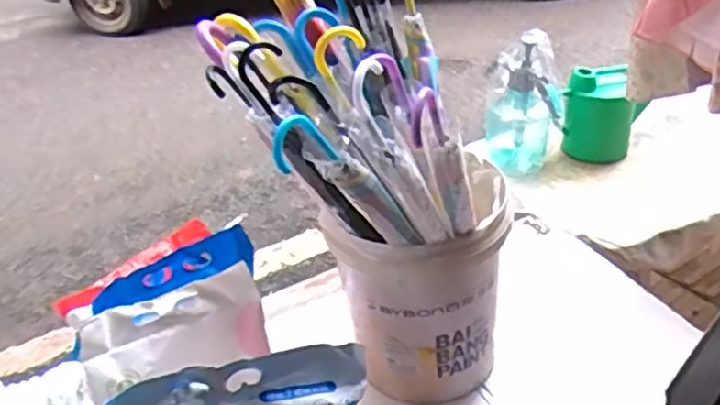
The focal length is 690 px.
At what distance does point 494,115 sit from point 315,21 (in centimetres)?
77.4

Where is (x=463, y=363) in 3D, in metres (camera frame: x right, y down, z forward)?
(0.167, 0.259, 1.118)

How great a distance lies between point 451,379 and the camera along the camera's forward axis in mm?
1129

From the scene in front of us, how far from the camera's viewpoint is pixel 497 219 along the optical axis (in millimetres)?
993

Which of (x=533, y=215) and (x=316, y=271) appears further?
(x=316, y=271)

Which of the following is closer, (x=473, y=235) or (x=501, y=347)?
(x=473, y=235)

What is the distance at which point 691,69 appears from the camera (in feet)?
4.276

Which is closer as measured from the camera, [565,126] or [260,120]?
[260,120]

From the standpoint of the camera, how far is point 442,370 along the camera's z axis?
110.9cm

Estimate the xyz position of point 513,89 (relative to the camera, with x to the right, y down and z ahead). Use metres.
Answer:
(0.373, -0.276, 1.665)

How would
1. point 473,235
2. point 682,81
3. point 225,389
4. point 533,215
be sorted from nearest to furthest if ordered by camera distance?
point 225,389 → point 473,235 → point 682,81 → point 533,215

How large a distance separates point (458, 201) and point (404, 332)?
10.57 inches

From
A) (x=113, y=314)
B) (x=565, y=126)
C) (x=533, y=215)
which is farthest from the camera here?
(x=565, y=126)

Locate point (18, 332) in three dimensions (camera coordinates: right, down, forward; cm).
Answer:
(-105.0, 39.9, 214.6)

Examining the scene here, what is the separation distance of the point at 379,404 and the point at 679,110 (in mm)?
1264

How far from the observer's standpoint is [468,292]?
102.6 centimetres

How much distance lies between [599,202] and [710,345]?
4.444 ft

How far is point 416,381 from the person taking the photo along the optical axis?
1.118m

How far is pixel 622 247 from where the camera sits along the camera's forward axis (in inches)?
56.53

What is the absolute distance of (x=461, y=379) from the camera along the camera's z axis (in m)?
1.138

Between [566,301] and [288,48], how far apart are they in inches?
30.91

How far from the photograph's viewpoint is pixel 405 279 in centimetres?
97.1

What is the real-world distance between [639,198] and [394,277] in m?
0.863
